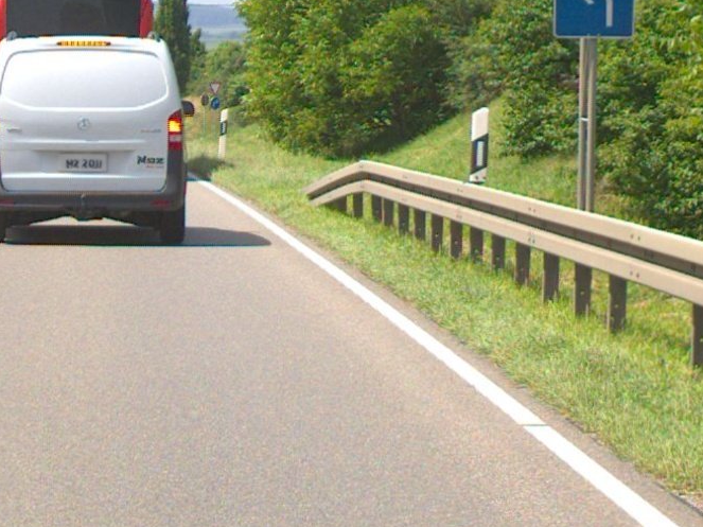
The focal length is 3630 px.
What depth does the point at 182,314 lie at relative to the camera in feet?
73.8

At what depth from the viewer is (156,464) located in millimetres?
14092

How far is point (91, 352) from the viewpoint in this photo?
1955cm

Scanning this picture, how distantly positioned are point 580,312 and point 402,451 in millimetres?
6569

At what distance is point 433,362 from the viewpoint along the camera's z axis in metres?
19.1

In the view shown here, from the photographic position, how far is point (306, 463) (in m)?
14.3

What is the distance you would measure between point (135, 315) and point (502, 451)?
7902mm

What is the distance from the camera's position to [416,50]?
80.0 metres

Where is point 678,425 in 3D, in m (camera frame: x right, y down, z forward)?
(1.32, 0.65, 14.80)

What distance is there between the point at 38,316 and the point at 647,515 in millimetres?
10062

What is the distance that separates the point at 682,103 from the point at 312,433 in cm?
2482

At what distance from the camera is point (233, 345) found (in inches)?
793

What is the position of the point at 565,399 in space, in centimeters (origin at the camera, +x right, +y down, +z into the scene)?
(100, 63, 1710)

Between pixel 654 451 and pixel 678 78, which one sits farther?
pixel 678 78

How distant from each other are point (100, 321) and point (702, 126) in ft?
59.2

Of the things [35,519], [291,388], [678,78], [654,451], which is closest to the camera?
[35,519]

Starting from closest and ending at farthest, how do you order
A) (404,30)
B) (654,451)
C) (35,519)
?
(35,519) → (654,451) → (404,30)

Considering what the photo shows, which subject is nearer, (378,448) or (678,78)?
(378,448)

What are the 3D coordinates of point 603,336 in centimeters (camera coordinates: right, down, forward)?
(132, 38, 1909)

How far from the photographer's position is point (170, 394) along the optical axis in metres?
17.0

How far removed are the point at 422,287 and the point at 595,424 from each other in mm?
9386

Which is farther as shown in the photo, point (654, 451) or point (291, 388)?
point (291, 388)

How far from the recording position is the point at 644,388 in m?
16.0
